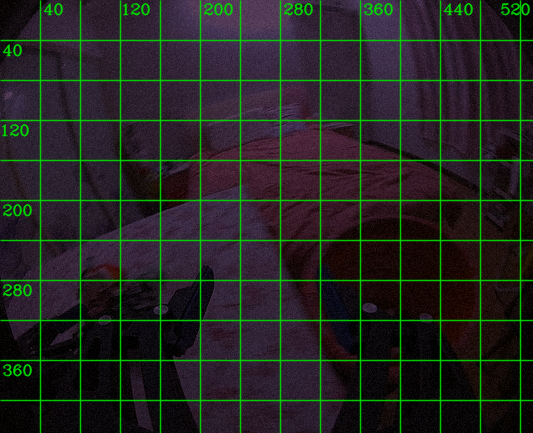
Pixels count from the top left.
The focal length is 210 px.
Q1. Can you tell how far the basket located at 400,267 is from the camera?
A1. Roughly 34 cm.

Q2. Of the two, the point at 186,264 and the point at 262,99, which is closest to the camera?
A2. The point at 186,264.

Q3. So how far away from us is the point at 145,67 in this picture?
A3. Roughly 159 cm.

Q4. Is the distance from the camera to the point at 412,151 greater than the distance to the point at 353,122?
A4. No.

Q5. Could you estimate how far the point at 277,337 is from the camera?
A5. Roughly 19 cm.

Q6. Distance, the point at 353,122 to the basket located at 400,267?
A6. Roughly 286 cm.

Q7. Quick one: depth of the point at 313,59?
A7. Roughly 202 cm.

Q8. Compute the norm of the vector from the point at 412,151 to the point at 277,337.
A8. Roughly 288 cm.

